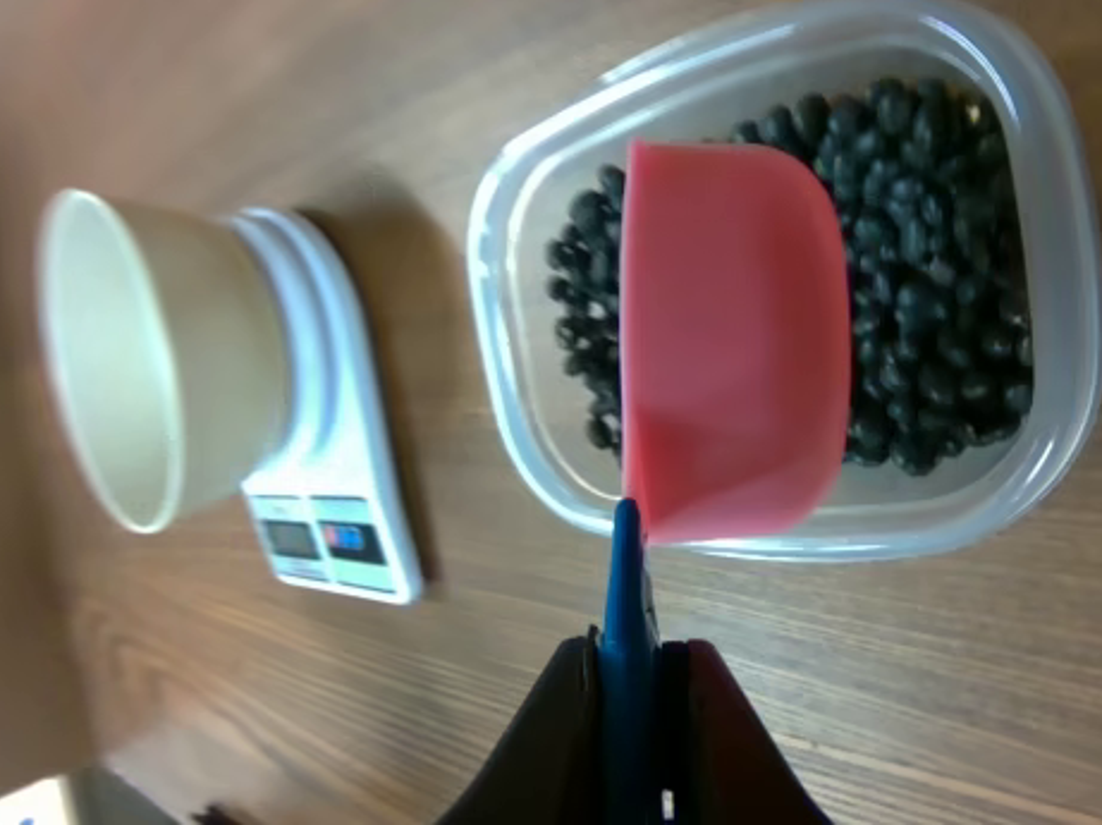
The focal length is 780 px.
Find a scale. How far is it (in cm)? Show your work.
Location: (323, 491)
Endpoints: (259, 209), (345, 594)
Span in the image = sqrt((345 - 259)**2 + (594 - 209)**2) = 394 px
Real span ~ 21.8 cm
Distance from the camera = focal length * real span / span in the image = 780 * 21.8 / 394 = 43.2 cm
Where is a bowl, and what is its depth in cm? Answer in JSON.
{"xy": [837, 39], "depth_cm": 15.7}
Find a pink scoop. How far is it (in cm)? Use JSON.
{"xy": [706, 493], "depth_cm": 13.1}
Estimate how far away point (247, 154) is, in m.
0.461
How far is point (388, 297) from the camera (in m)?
0.393
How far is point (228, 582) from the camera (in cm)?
60.0
